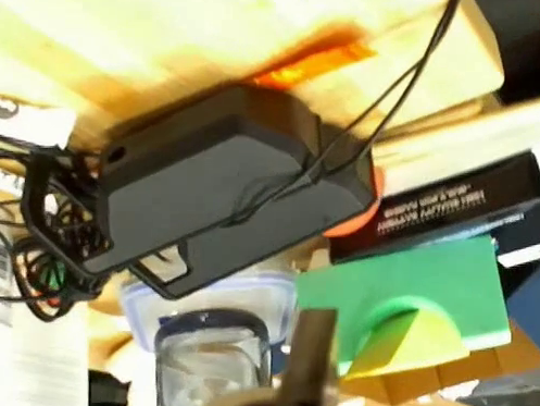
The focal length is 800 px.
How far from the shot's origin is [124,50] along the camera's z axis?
1.448ft

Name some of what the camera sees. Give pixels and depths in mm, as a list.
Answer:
- green arch block [413, 288]: 585 mm
- yellow block [405, 345]: 557 mm

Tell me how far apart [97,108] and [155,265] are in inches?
4.74

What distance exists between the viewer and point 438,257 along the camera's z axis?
581 mm

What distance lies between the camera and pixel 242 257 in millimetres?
527

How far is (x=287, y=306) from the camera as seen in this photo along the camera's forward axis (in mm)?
657

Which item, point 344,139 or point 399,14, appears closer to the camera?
point 399,14

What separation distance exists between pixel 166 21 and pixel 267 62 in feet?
0.209

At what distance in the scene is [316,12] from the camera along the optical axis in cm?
42.2

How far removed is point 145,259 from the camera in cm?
54.7

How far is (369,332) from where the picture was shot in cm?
59.9

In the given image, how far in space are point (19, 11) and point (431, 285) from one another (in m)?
0.326

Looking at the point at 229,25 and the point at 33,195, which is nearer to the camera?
the point at 229,25

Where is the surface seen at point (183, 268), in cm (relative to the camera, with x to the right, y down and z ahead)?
(-5.7, 4.5, 55.6)

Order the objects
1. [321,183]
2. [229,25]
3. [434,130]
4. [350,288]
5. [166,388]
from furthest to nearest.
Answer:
[166,388]
[350,288]
[434,130]
[321,183]
[229,25]

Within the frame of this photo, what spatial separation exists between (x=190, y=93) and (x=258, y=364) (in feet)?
0.849

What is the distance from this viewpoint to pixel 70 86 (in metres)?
0.467

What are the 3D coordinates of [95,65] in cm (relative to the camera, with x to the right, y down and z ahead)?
(-9.0, -7.2, 45.2)
